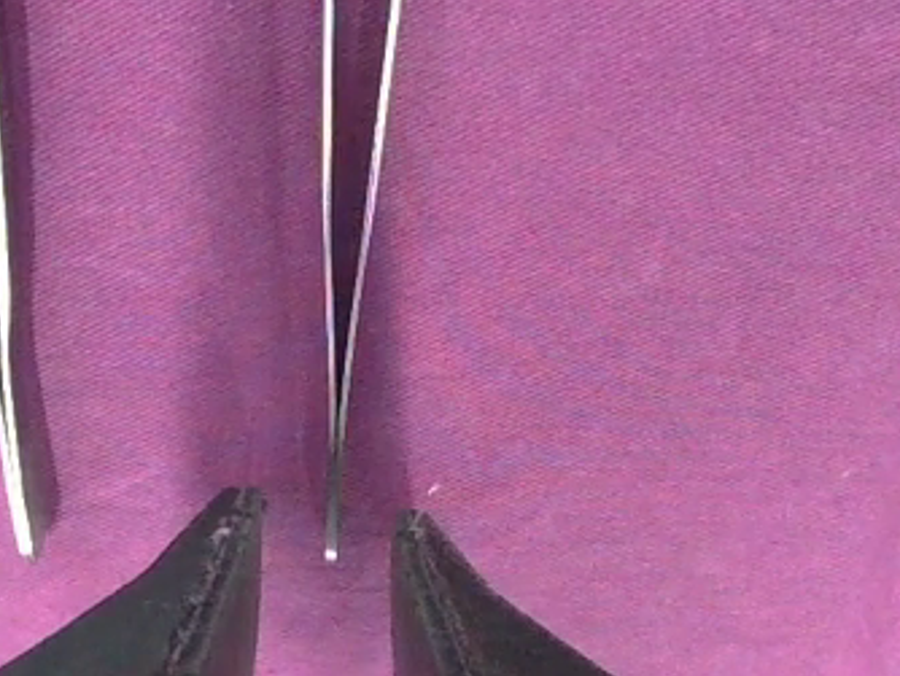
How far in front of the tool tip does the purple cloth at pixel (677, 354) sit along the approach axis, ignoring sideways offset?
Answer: 0.014 m
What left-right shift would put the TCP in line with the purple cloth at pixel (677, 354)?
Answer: right: 0.048 m
